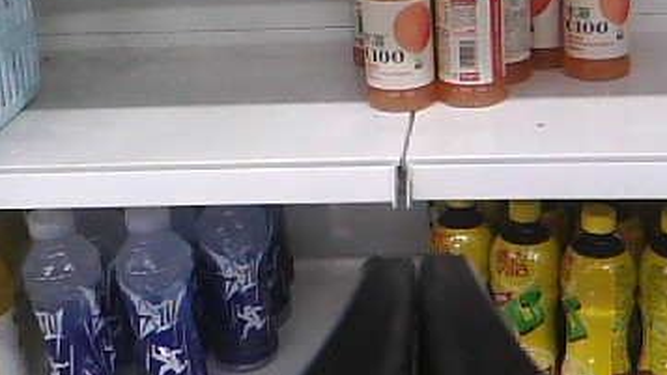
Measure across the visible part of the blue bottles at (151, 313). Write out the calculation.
True size: about 6.1 cm
Edges: (128, 316), (195, 309)
Size in the image = sqrt((195 - 128)^2 + (316 - 309)^2) = 67 px
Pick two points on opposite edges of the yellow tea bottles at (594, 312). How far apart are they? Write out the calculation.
True size: about 6.3 cm
Edges: (562, 312), (633, 313)
Size in the image = sqrt((633 - 562)^2 + (313 - 312)^2) = 71 px
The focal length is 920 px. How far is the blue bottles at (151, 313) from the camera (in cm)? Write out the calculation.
Depth = focal length * true size / size in the image = 920 * 6.1 / 67 = 83.8 cm
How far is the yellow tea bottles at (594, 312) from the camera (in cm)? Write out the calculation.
Depth = focal length * true size / size in the image = 920 * 6.3 / 71 = 81.6 cm
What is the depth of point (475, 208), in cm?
88.4
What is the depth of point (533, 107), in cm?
82.4
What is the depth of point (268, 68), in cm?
96.9
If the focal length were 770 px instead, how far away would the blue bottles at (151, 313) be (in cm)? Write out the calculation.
Depth = focal length * true size / size in the image = 770 * 6.1 / 67 = 70.1 cm
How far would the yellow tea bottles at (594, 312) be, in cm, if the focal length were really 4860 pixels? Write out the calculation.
Depth = focal length * true size / size in the image = 4860 * 6.3 / 71 = 431.2 cm
